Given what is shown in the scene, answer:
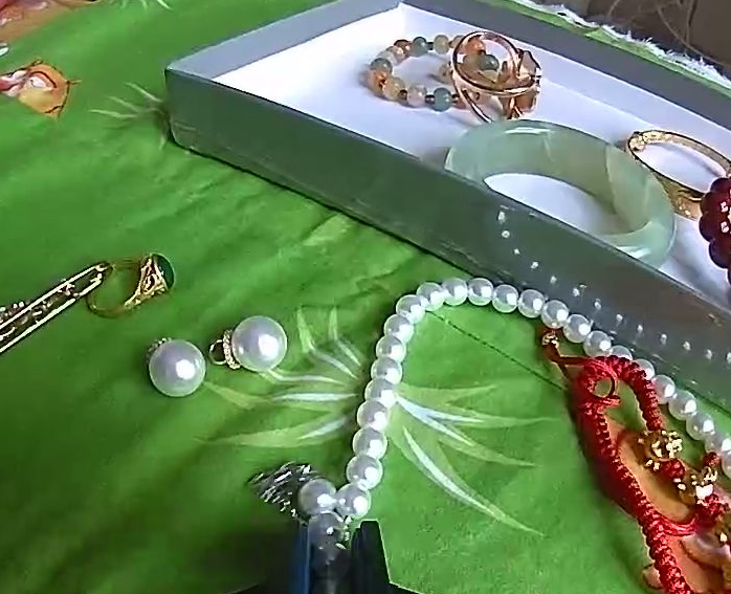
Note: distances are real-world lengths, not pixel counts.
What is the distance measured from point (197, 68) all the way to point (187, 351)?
13.0 centimetres

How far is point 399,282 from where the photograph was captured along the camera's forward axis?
0.19 metres

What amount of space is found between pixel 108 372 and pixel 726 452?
0.16m

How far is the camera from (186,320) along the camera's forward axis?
170mm

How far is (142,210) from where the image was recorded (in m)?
0.21

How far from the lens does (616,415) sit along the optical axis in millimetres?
156

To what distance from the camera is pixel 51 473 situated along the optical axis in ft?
0.44

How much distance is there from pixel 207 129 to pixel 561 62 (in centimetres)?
18.0

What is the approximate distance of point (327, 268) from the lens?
0.617 ft

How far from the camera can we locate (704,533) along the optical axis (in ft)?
0.44

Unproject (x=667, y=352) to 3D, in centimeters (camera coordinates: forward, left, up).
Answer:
(16.2, -8.2, -1.3)

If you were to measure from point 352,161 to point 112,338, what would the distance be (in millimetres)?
87

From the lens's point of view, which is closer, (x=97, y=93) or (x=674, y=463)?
(x=674, y=463)

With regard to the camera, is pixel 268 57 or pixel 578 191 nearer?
pixel 578 191

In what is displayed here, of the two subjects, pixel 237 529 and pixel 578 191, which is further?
pixel 578 191

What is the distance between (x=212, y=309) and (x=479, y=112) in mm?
138

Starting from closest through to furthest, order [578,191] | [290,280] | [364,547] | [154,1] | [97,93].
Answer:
[364,547]
[290,280]
[578,191]
[97,93]
[154,1]

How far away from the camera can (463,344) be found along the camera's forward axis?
0.561 ft

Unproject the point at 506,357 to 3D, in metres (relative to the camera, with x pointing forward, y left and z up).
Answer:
(0.168, -0.037, -0.016)

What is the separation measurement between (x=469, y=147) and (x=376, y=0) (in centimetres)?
14.6

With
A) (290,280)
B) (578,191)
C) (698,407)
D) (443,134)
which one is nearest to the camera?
(698,407)

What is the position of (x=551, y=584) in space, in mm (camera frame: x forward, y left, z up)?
(122, -40, -59)

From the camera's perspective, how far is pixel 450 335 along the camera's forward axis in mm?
173
